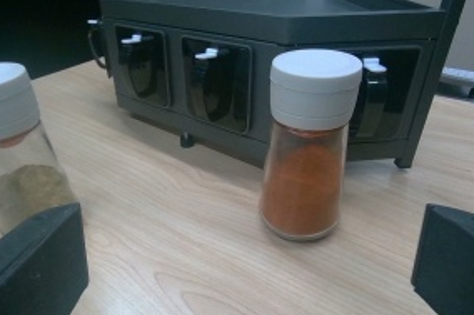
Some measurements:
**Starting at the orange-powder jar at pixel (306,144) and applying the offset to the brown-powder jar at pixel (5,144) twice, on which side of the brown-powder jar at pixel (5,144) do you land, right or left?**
left

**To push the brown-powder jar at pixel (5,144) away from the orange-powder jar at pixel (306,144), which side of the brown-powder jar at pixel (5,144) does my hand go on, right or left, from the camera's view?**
right

